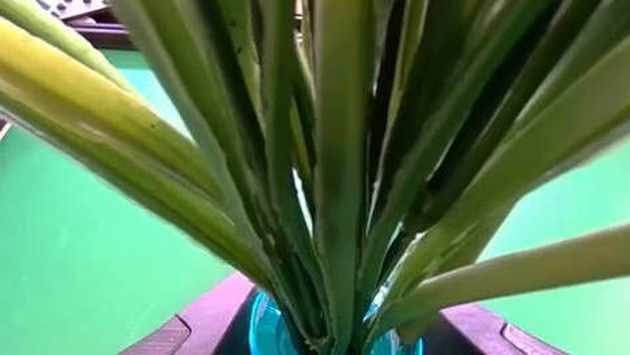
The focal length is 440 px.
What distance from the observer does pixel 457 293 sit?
6.3 cm

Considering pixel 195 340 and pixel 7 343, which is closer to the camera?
pixel 195 340

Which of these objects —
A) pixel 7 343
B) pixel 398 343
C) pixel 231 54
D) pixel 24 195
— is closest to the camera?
pixel 231 54

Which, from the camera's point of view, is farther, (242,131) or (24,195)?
(24,195)

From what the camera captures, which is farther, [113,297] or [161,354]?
[113,297]

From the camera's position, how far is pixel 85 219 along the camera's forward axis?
0.841 feet

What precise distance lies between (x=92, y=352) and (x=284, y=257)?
0.179 metres

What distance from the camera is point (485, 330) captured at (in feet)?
0.230

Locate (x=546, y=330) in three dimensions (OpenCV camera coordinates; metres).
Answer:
(0.123, 0.082, 0.234)

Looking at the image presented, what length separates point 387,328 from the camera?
0.075 m

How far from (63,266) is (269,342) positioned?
0.646 ft

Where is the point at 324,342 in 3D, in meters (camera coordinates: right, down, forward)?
(0.002, 0.030, 0.079)

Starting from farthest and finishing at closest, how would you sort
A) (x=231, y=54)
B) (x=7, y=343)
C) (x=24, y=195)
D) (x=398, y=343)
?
(x=24, y=195) > (x=7, y=343) > (x=398, y=343) > (x=231, y=54)

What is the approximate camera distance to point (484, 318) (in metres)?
0.075

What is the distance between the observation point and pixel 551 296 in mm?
249

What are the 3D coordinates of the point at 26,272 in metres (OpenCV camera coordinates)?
(-0.159, 0.052, 0.227)

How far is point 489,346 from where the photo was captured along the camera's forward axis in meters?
0.065

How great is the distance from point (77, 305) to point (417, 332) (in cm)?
20.0

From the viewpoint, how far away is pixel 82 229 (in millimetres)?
251

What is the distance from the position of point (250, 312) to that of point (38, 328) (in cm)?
18.3

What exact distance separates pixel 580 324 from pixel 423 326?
207 millimetres

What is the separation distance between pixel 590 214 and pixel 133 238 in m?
0.291

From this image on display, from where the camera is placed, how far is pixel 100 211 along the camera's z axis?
262mm
